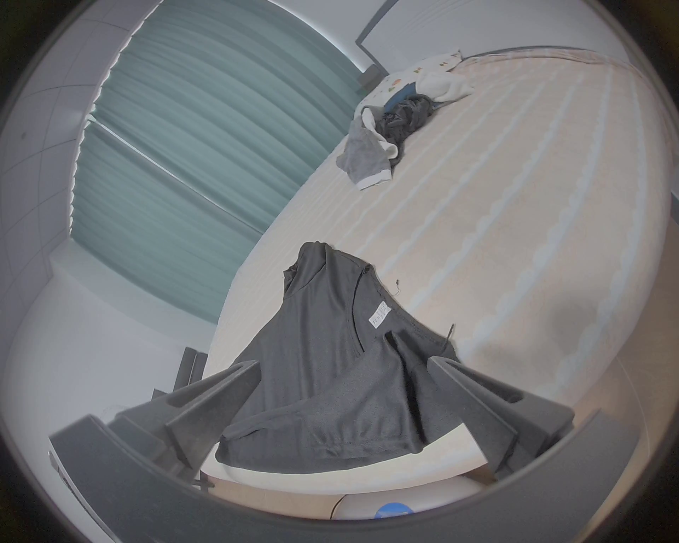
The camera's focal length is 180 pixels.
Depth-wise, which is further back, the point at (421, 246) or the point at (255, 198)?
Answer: the point at (255, 198)
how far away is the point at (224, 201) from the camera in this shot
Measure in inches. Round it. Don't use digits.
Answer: fifty-six inches
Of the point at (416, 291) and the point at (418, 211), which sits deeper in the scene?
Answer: the point at (418, 211)
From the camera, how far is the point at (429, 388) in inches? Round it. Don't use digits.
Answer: five inches
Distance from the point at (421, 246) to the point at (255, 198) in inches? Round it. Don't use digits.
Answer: sixty-five inches
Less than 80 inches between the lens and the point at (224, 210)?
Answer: yes
